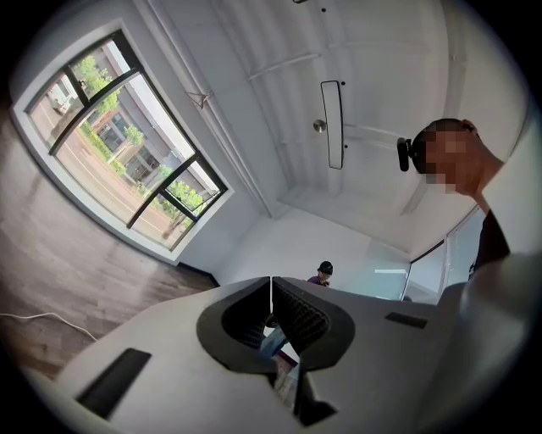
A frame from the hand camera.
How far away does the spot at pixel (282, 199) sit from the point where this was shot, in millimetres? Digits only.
3296
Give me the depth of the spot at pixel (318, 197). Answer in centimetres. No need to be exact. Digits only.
298
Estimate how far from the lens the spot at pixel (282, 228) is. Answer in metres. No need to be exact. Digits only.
2.77
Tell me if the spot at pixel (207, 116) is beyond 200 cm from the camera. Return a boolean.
false
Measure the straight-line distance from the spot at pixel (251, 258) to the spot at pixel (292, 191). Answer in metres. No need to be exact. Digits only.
1.99
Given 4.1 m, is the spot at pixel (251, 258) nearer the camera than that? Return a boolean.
true
